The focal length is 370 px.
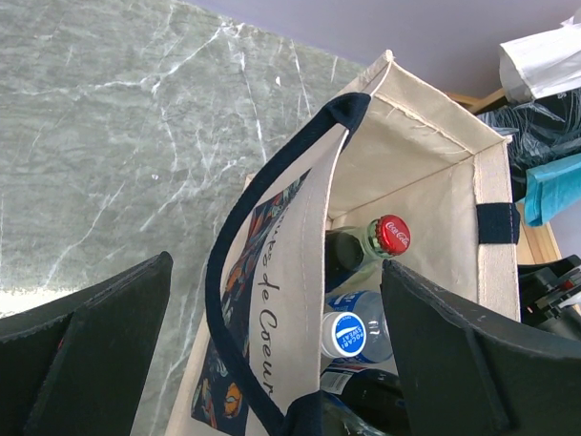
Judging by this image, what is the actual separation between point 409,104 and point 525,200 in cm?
30.6

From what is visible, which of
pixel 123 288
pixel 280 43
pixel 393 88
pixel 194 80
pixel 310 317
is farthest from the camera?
pixel 280 43

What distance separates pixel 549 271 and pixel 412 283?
26.3 centimetres

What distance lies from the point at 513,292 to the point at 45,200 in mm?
425

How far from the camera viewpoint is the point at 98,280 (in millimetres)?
368

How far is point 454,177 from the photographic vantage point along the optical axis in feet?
1.157

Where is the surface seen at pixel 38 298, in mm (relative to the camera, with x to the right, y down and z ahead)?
(-232, 74, 339)

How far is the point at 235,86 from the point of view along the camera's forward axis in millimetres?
524

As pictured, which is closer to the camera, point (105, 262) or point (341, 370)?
point (341, 370)

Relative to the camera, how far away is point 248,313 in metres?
0.274

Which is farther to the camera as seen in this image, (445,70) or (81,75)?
(445,70)

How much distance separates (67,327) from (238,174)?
16.25 inches

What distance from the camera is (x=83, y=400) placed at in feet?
0.287

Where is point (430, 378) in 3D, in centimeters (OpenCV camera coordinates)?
(3.6, 4.1, 9.5)

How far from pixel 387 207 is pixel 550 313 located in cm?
18.7

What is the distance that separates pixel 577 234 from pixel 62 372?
36.38 inches

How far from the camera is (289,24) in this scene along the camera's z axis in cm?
58.8

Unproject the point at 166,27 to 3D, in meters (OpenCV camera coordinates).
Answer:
(-0.165, -0.254, 0.495)

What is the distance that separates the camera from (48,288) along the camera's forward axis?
34.5 cm

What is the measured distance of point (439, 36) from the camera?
642 mm

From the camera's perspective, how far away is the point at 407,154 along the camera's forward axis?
0.364 m

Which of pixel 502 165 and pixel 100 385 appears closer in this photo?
pixel 100 385

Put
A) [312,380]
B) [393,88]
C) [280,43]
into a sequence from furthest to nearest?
1. [280,43]
2. [393,88]
3. [312,380]
